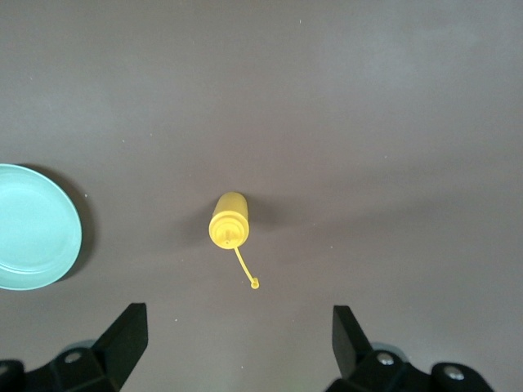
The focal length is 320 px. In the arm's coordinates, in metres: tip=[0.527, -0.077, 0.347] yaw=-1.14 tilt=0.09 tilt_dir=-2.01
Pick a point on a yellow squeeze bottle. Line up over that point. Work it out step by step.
Yellow squeeze bottle: at (230, 222)
Going straight down, the gripper lands at: (242, 212)
Gap right in the picture: about -0.014 m
Gap up in the picture: about -0.006 m
Picture right, in the arm's axes = (cos(yaw), sin(yaw)) = (cos(-1.14), sin(-1.14)) = (0.418, -0.909)
Picture up, in the arm's axes = (-sin(yaw), cos(yaw)) = (0.909, 0.418)
Move = gap right * picture right + gap up * picture up = -0.014 * (0.418, -0.909) + (-0.006) * (0.909, 0.418) = (-0.011, 0.010) m
Target = tip + move = (0.527, -0.077) + (-0.011, 0.010) = (0.516, -0.067) m
Distance to move = sqrt((-0.011)^2 + 0.010^2) = 0.015 m
Lined up before the move (within 0.02 m)? 0.015 < 0.02, so yes
